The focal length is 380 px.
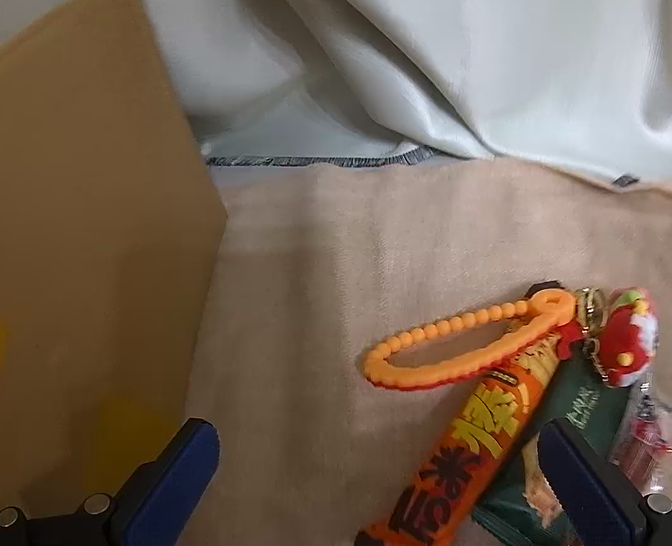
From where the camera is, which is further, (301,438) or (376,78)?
(376,78)

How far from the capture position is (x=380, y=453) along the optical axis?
13.7 cm

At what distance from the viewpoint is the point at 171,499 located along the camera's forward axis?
7.5cm

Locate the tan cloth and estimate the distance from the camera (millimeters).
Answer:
[309,310], 178 millimeters

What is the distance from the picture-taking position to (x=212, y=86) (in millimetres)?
222

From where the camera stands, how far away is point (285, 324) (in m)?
0.18

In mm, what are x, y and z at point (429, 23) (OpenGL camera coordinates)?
(44, 128, -162)

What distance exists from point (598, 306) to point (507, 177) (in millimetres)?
99

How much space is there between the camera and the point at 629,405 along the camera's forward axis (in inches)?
4.58

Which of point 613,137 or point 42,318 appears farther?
point 613,137

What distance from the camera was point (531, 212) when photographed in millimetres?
188

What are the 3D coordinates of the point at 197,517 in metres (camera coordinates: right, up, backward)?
(-0.061, -0.100, -0.130)

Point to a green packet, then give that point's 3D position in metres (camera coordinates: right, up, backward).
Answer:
(583, 405), at (0.097, -0.051, -0.122)

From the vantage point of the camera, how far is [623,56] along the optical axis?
160 mm

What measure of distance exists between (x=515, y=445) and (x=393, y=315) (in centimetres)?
7.7

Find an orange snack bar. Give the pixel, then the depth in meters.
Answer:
(464,459), 0.116 meters

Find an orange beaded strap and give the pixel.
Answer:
[452, 350]

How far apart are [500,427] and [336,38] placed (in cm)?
20.3

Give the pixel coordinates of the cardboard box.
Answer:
(29, 272)

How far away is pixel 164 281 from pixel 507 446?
6.12 inches

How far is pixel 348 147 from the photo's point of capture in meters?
0.25

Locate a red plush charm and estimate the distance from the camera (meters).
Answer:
(629, 344), 0.114 meters

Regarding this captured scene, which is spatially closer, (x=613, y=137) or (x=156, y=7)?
(x=156, y=7)
